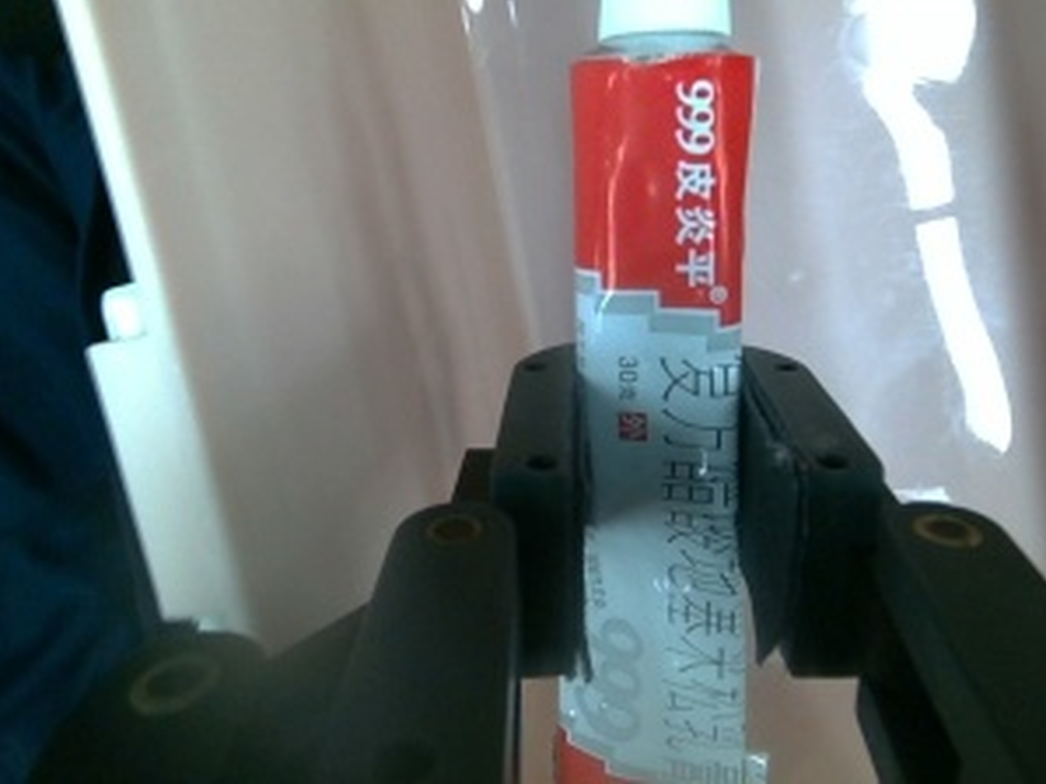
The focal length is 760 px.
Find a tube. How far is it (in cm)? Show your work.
Location: (652, 722)
Opposite edges: (577, 363), (738, 364)
Span in the image = sqrt((738 - 577)^2 + (364 - 363)^2) = 161 px
Physical span: about 2.0 cm
Distance = focal length * physical span / span in the image = 760 * 2.0 / 161 = 9.4 cm
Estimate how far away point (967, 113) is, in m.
0.172
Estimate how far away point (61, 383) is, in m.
0.264
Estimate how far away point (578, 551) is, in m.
0.079
